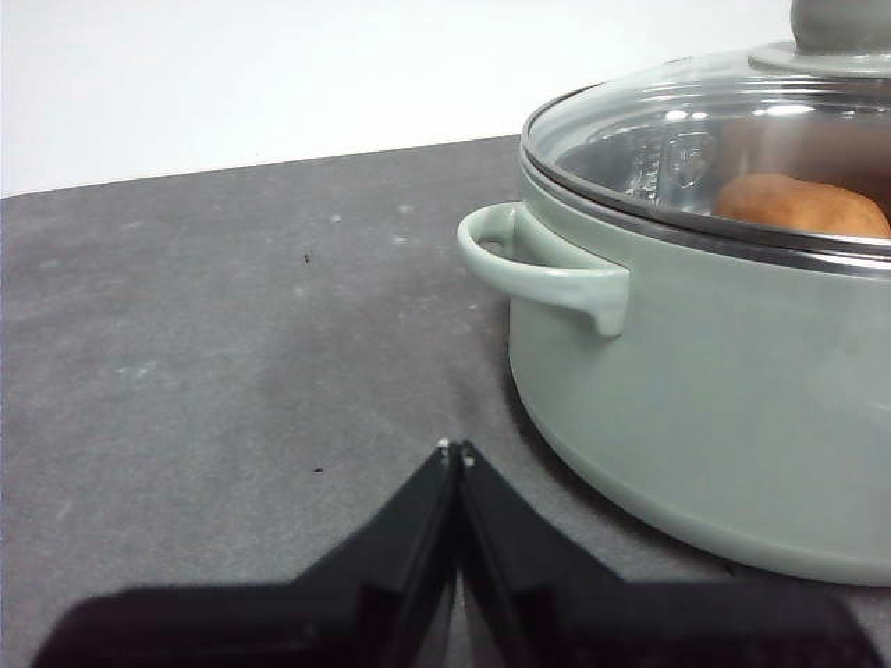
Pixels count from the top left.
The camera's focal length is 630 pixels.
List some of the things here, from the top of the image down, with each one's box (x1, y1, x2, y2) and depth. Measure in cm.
1. light green pot: [458, 168, 891, 586], 18.9 cm
2. brown potato: [714, 173, 891, 238], 29.4 cm

